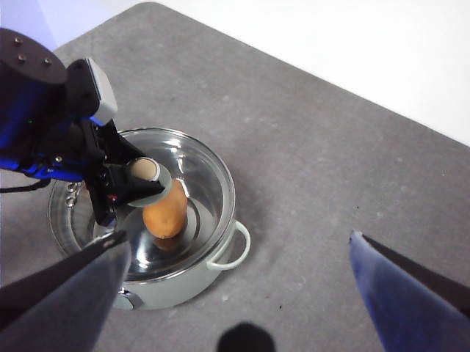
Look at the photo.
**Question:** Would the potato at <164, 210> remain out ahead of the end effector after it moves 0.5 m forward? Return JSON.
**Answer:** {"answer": false}

